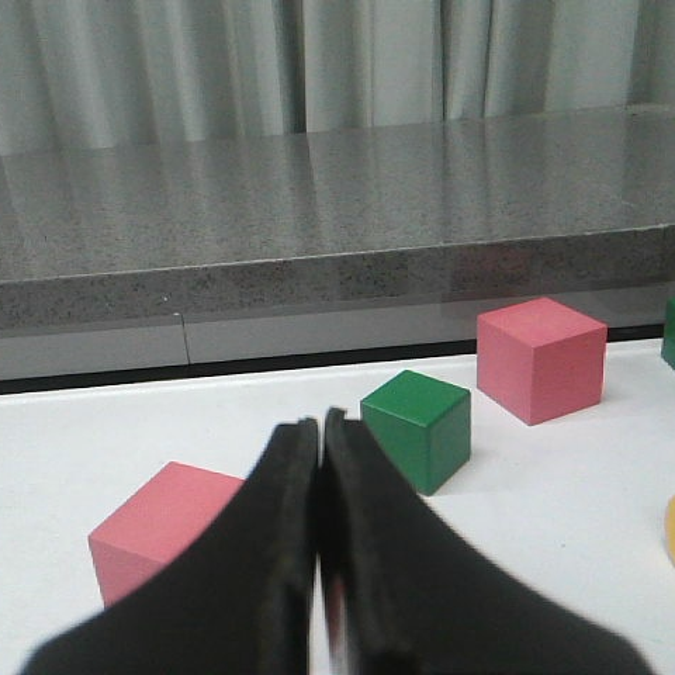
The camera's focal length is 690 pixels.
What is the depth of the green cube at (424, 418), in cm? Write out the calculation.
True size: about 6.5 cm
Edges: (394, 378), (459, 465)
Size in the image = sqrt((459 - 394)^2 + (465 - 378)^2) = 109 px
Distance = focal length * true size / size in the image = 690 * 6.5 / 109 = 41.1 cm
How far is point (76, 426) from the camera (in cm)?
51.0
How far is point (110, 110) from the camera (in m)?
1.144
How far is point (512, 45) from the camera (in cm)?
112.4
